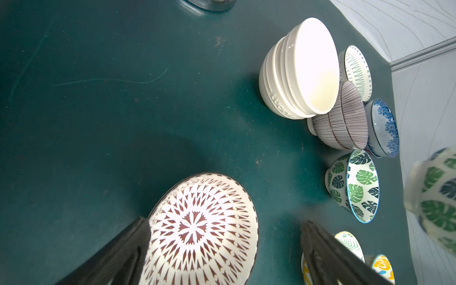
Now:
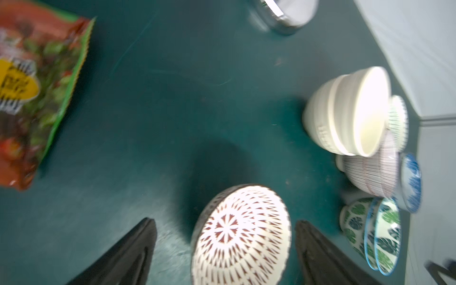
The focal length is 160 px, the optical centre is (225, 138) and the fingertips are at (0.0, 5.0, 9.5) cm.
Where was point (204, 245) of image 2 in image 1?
[168, 251]
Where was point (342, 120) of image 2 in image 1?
[288, 83]
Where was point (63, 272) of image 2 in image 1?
out of view
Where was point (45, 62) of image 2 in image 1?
out of view
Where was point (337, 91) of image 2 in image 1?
[277, 55]
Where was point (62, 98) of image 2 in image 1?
out of view
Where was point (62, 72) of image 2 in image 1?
out of view
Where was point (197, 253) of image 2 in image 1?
[155, 263]
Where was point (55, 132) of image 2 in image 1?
out of view
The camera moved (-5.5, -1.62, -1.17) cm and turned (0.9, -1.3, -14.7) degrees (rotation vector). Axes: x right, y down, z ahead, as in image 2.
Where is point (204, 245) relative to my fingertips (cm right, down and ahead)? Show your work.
In image 1: (168, 251)
Lens distortion: small
Without the rotation = (168, 251) rotated by (-0.9, 1.3, 14.7) degrees = (144, 236)
Parallax in x = 144 - 204 = -60 px
Pixels from centre = 144 - 225 = -81 px
Depth = (focal length * move right - pixels from centre * move ahead) / parallax = (160 * (-5.5) - (-81) * (-1.17)) / (-60) = (-880 - 94.77) / (-60) = -974.77 / (-60) = 16.2 cm
Right of the camera: about -2.1 cm
Down from the camera: about 10.1 cm
From the fingertips = (right, down, depth) - fingertips = (-2.1, 10.1, 16.2) - (0.0, 5.0, 9.5) = (-2.1, 5.1, 6.7) cm
Between the fingers? no
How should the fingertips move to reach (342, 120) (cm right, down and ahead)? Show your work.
In image 1: (288, 83)
Lens distortion: small
Without the rotation = (288, 83) rotated by (-0.9, 1.3, 14.7) degrees = (304, 104)
Parallax in x = 304 - 342 = -38 px
Pixels from centre = 304 - 225 = 79 px
Depth = (focal length * move right - pixels from centre * move ahead) / parallax = (160 * (-5.5) - 79 * (-1.17)) / (-38) = (-880 - (-92.43)) / (-38) = -787.57 / (-38) = 20.7 cm
Right of the camera = (x - centre x) * depth / focal length = (342 - 225) * 20.7 / 160 = 15.1 cm
Down from the camera = (y - centre y) * depth / focal length = (120 - 138) * 20.7 / 160 = -2.3 cm
From the fingertips = (right, down, depth) - fingertips = (15.1, -2.3, 20.7) - (0.0, 5.0, 9.5) = (15.1, -7.3, 11.2) cm
Between the fingers? no
